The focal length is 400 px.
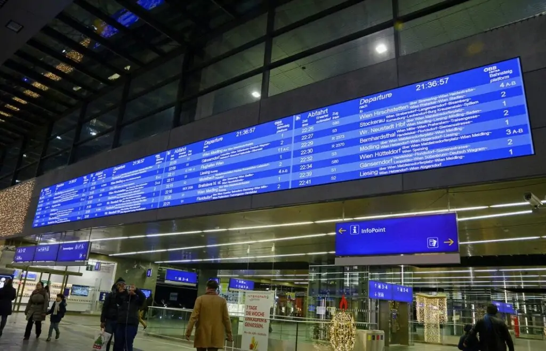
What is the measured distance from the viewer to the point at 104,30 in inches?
402

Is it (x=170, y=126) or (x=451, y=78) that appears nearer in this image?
(x=451, y=78)

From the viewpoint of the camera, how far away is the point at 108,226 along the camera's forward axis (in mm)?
10094

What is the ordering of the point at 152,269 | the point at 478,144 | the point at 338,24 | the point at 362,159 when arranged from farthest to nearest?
the point at 152,269 → the point at 338,24 → the point at 362,159 → the point at 478,144

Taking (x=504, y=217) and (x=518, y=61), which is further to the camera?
(x=504, y=217)

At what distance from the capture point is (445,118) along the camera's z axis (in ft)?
17.3

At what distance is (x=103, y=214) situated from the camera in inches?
395

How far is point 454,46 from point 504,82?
3.37 ft

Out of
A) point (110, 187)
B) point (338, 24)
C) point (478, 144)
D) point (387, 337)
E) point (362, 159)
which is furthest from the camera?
point (387, 337)

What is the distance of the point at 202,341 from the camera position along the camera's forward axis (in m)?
4.30

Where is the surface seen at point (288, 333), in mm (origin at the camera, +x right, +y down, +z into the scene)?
(326, 3276, 8211)

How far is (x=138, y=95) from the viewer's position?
11.9 meters

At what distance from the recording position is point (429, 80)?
5.73m

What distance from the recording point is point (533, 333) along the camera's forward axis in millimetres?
23484

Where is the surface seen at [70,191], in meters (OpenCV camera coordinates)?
(-5.94, 0.46, 11.62)

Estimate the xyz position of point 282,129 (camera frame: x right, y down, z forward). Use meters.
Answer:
(0.17, -0.83, 7.11)

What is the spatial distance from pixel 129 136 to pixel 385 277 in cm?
964

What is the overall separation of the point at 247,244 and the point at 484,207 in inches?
272

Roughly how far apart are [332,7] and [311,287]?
32.8 feet

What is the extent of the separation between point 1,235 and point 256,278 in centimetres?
1010

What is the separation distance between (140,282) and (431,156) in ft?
55.3

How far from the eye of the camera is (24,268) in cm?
1402

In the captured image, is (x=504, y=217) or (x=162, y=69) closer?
(x=504, y=217)
